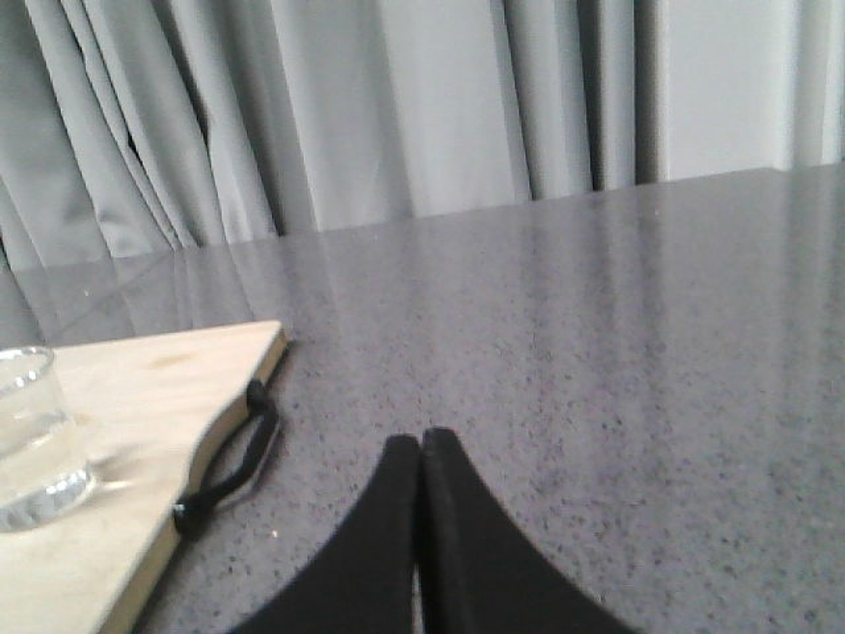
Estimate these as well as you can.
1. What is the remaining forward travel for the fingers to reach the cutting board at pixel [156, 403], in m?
0.206m
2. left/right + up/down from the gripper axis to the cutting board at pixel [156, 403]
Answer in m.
left: 0.141m, down: 0.099m
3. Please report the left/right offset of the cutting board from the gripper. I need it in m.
left: 0.141m
